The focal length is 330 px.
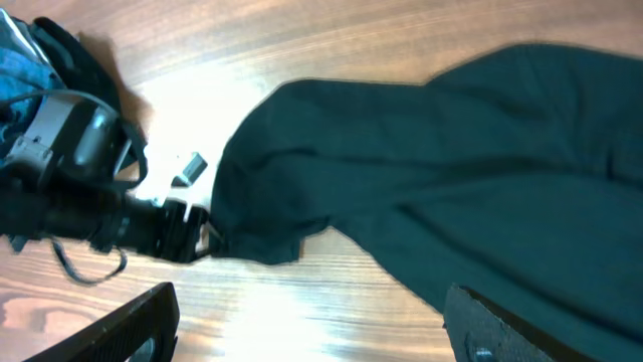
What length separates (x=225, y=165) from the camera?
0.423 m

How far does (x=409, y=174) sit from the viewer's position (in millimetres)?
356

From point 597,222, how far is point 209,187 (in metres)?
0.446

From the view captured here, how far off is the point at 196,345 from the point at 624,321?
486 millimetres

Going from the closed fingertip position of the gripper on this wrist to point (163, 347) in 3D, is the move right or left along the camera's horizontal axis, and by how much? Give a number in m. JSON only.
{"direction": "left", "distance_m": 0.041}

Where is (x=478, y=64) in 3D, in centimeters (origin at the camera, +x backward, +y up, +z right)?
(-34.6, 12.3, 17.2)

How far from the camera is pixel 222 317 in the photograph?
44.1cm

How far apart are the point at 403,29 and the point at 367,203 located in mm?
206

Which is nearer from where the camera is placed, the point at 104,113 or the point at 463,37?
the point at 104,113

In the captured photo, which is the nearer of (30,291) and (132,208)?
(132,208)

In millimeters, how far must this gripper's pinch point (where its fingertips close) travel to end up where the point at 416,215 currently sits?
285

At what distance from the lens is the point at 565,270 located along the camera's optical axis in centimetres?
30.9

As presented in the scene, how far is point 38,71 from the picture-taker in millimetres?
464

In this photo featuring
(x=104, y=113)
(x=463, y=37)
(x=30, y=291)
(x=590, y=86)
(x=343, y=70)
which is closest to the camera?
(x=104, y=113)

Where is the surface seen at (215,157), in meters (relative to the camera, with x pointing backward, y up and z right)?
(-0.461, 0.032, -0.145)

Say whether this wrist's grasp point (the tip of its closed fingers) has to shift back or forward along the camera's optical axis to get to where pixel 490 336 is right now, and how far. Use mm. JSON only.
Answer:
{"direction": "back", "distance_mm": 22}

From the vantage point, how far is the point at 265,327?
417 millimetres

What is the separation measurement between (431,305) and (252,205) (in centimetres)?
23.8

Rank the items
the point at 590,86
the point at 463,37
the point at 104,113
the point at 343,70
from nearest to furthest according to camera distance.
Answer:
the point at 104,113, the point at 590,86, the point at 463,37, the point at 343,70

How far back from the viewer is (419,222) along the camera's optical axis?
357mm

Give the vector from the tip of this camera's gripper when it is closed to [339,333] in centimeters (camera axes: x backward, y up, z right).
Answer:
(-28.9, -14.6, 2.5)

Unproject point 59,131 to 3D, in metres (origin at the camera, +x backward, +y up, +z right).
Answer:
(-0.263, 0.040, -0.211)

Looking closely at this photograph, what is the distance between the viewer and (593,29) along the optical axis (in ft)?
1.026

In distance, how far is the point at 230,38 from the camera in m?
0.463

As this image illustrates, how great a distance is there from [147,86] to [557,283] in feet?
1.956

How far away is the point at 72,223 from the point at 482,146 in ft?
1.304

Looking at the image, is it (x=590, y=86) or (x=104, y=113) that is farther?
(x=590, y=86)
